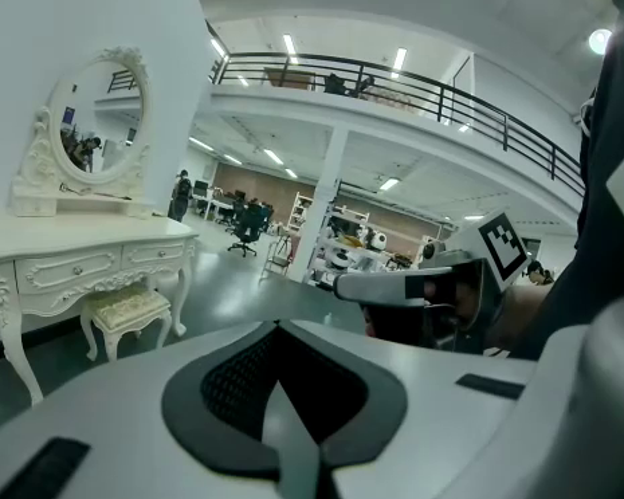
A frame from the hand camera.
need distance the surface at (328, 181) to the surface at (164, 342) Straight line: 259.6 cm.
